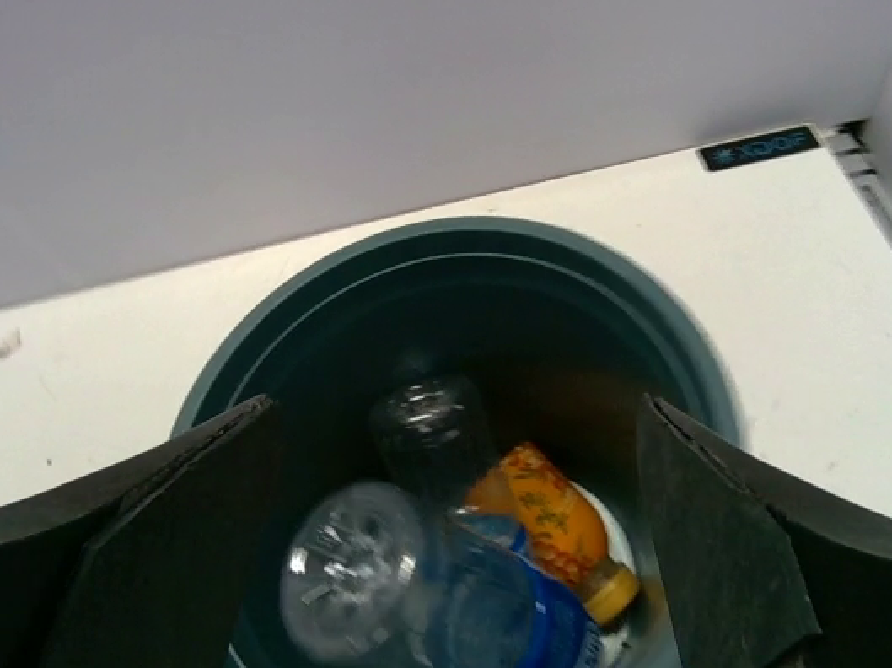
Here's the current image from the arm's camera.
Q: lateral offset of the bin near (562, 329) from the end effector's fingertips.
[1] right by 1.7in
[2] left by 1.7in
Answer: 1
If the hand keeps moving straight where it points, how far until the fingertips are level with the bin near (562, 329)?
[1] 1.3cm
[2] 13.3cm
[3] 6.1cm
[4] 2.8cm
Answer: 2
